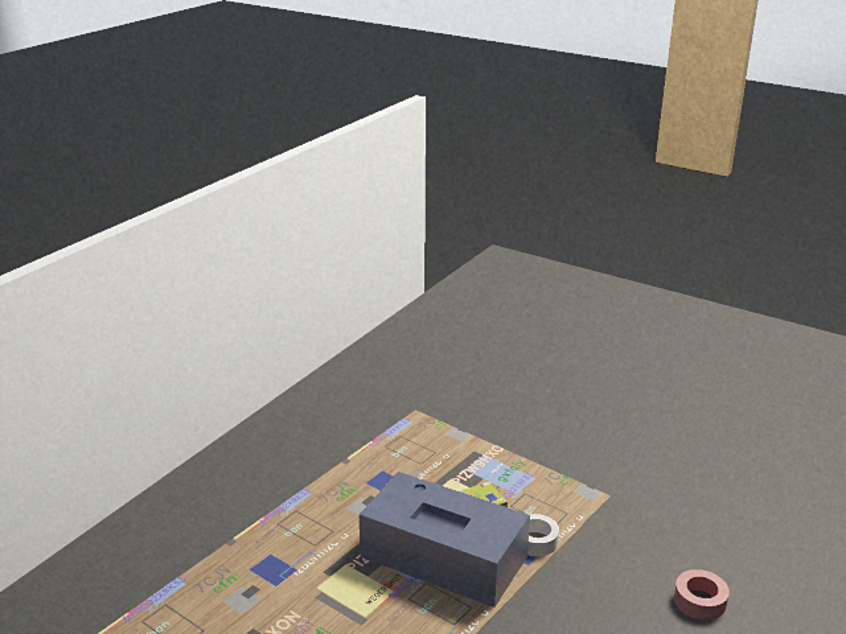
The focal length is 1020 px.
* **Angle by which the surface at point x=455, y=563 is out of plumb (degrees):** 0 degrees
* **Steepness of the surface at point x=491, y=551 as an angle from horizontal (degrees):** 0 degrees
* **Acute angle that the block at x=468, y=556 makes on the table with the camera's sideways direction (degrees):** 28 degrees
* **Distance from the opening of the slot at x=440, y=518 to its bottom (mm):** 10mm
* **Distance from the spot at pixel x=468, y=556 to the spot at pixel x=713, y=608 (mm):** 250mm
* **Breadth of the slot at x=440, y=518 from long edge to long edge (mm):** 30mm
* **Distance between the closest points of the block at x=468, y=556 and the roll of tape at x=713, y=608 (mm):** 158mm
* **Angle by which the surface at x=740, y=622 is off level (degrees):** 0 degrees
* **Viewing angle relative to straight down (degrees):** 62 degrees
